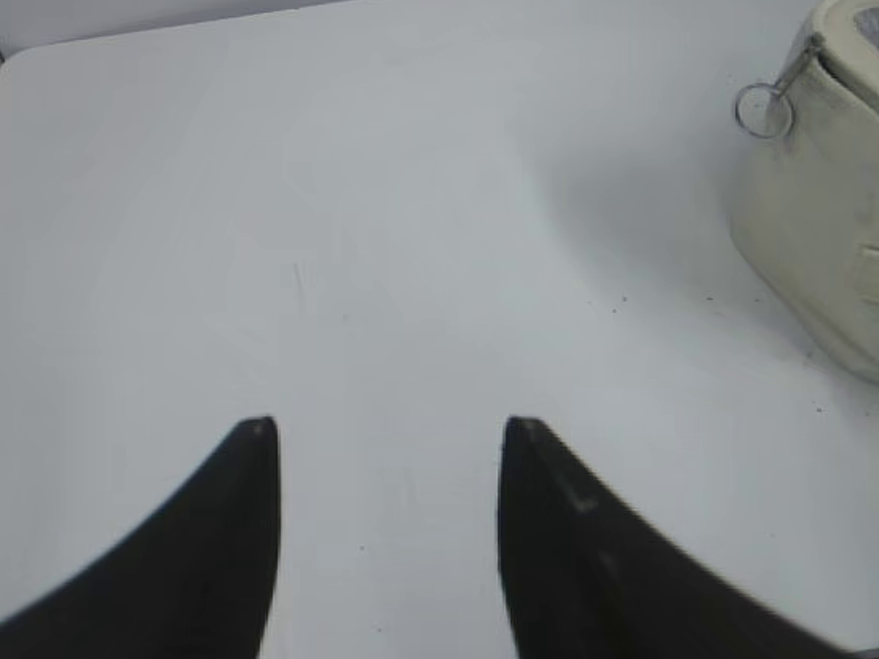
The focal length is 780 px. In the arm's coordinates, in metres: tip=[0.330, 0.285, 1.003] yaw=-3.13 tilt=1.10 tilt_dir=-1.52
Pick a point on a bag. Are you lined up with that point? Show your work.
Bag: at (823, 211)
Going straight down, the gripper lands: below the picture
Gap right in the picture ≈ 0.195 m
Gap up in the picture ≈ 0.207 m
Picture right, in the arm's axes = (cos(yaw), sin(yaw)) = (cos(-3.13), sin(-3.13)) = (-1.000, -0.012)
Picture up, in the arm's axes = (-sin(yaw), cos(yaw)) = (0.012, -1.000)
Move = gap right * picture right + gap up * picture up = 0.195 * (-1.000, -0.012) + 0.207 * (0.012, -1.000) = (-0.193, -0.209) m
Goal = tip + move = (0.330, 0.285) + (-0.193, -0.209) = (0.137, 0.076) m
Length of the move = sqrt((-0.193)^2 + (-0.209)^2) = 0.284 m
Lined up (within 0.02 m)? 0.284 >= 0.02, so no
